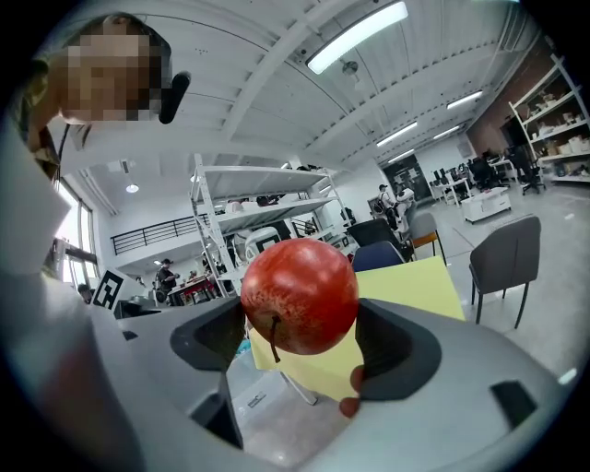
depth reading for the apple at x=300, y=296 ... 64mm.
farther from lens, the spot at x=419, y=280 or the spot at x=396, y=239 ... The spot at x=396, y=239.
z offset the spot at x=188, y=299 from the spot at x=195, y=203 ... 2597mm.
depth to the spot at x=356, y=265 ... 1038mm.
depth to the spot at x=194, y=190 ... 1166mm.
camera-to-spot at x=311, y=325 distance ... 64mm.
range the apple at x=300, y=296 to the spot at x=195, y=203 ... 1704mm.
